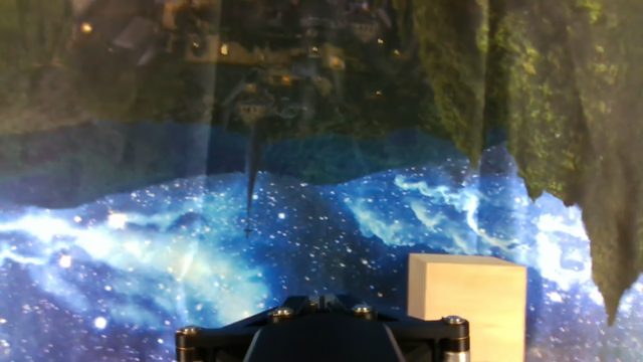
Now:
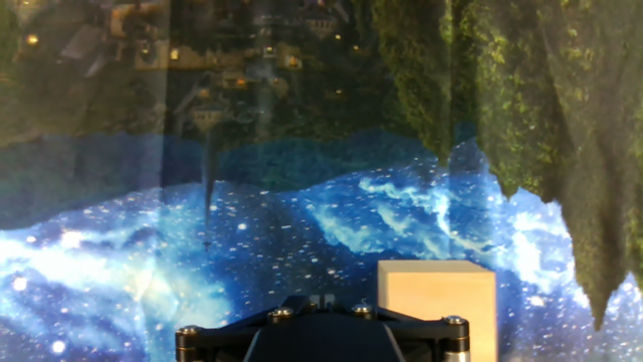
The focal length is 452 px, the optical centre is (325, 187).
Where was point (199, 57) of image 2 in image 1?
[247, 54]
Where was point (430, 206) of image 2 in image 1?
[460, 205]
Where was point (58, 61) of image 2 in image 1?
[110, 50]
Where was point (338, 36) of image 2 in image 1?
[380, 40]
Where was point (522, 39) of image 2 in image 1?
[552, 53]
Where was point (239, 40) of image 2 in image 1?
[286, 39]
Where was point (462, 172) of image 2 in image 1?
[492, 174]
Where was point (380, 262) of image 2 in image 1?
[411, 255]
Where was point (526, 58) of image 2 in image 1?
[555, 71]
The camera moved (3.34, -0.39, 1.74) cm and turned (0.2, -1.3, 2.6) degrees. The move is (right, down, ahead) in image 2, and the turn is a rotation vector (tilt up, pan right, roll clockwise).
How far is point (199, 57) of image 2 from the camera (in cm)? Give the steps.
In image 1: (247, 54)
Lens distortion: small
Corrected for the turn = (247, 54) rotated by (-0.2, 1.3, -2.6) degrees = (252, 60)
Disparity in x = 252 − 199 = 53 px
Pixels from centre = 252 − 325 = -73 px
Depth = (focal length × move right − pixels from centre × move ahead) ÷ disparity = (452 × 3.34 − (-73) × 1.74) ÷ 53 = (1509.68 − (-127.02)) ÷ 53 = 1636.7 ÷ 53 = 30.9 cm
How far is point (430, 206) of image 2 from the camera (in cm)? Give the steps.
In image 1: (460, 205)
Lens distortion: small
Corrected for the turn = (460, 205) rotated by (-0.2, 1.3, -2.6) degrees = (472, 200)
Disparity in x = 472 − 430 = 42 px
Pixels from centre = 472 − 325 = 147 px
Depth = (focal length × move right − pixels from centre × move ahead) ÷ disparity = (452 × 3.34 − 147 × 1.74) ÷ 42 = (1509.68 − 255.78) ÷ 42 = 1253.9 ÷ 42 = 29.9 cm
